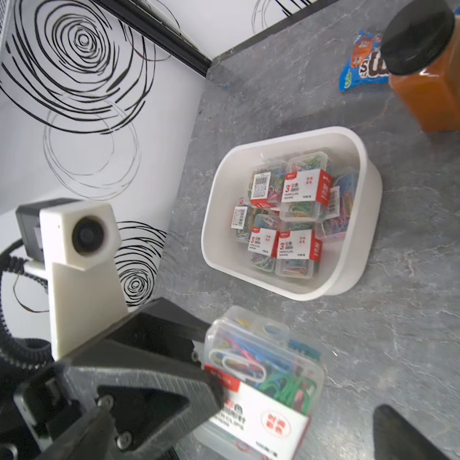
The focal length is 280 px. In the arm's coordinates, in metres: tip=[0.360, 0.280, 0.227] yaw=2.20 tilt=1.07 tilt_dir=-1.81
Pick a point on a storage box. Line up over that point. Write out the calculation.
Storage box: at (370, 220)
Spot straight below the gripper: (303, 402)
Gap right in the image ≈ -0.038 m (measured parallel to the ground, though from here the point appears right of the landing spot)
Gap up in the image ≈ 0.124 m
Image right, in the arm's axes = (cos(yaw), sin(yaw)) = (cos(2.20), sin(2.20)) = (-0.589, 0.808)
Image up, in the arm's axes = (-sin(yaw), cos(yaw)) = (-0.808, -0.589)
Move = gap right × image right + gap up × image up = -0.038 × (-0.589, 0.808) + 0.124 × (-0.808, -0.589) = (-0.078, -0.104) m
New position = tip + move = (0.360, 0.280) + (-0.078, -0.104) = (0.282, 0.176) m
Distance to move = √((-0.078)² + (-0.104)²) = 0.130 m
Already lined up (within 0.02 m)? 0.130 ≥ 0.02, so no
